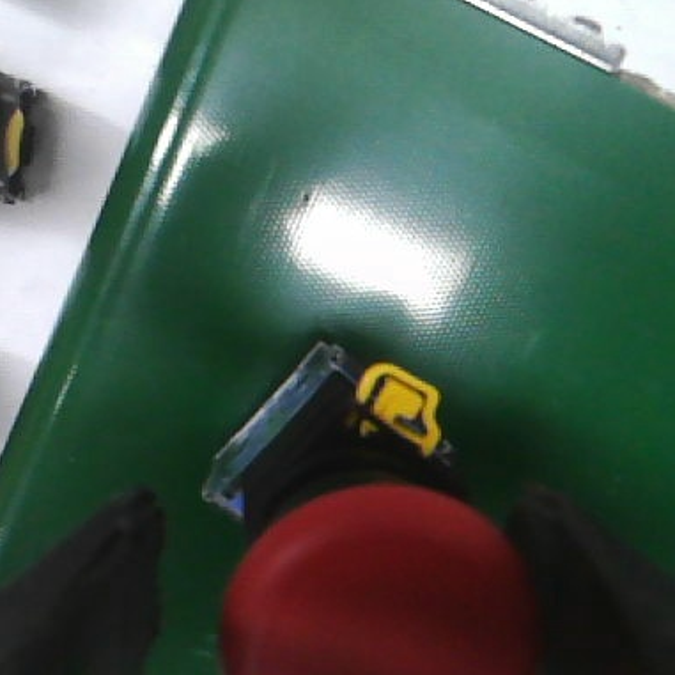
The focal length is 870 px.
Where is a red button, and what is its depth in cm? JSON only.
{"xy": [381, 613], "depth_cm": 10.3}
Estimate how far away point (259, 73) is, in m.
0.159
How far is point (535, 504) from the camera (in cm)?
11.9
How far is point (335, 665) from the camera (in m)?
0.103
